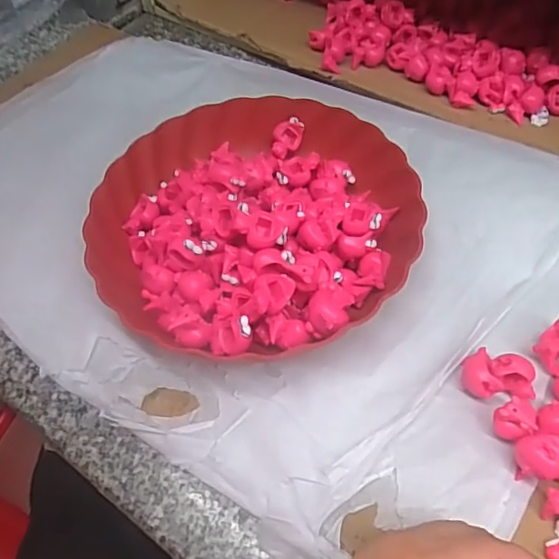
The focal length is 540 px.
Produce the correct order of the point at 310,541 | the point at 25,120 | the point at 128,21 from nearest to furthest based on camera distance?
the point at 310,541, the point at 25,120, the point at 128,21

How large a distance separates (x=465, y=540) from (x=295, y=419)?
0.408 ft

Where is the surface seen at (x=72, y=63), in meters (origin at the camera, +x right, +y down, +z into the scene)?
(-0.226, -0.236, 0.589)

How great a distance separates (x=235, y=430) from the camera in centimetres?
34.9

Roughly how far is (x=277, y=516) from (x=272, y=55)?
451 millimetres

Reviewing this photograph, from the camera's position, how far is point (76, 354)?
15.16 inches

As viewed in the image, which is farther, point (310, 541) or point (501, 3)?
point (501, 3)

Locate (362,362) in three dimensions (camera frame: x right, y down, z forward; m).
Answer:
(0.056, 0.056, 0.366)

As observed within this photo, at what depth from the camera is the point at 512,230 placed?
40.1 centimetres

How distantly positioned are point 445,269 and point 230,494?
8.63 inches

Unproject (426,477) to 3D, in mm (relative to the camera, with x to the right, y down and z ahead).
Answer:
(88, 119, 325)

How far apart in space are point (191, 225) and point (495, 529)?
0.277m

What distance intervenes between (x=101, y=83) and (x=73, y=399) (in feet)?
1.107

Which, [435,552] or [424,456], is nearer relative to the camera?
[435,552]

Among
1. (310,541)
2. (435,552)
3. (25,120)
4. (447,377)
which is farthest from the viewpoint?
(25,120)

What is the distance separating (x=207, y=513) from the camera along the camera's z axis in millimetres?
332

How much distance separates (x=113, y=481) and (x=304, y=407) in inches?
5.15

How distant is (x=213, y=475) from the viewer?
0.340m

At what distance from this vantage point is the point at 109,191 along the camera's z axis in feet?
1.396

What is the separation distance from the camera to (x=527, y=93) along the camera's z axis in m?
0.477

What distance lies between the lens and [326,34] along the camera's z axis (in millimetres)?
543

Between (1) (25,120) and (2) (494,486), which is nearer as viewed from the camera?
(2) (494,486)

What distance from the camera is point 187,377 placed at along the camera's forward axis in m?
0.373
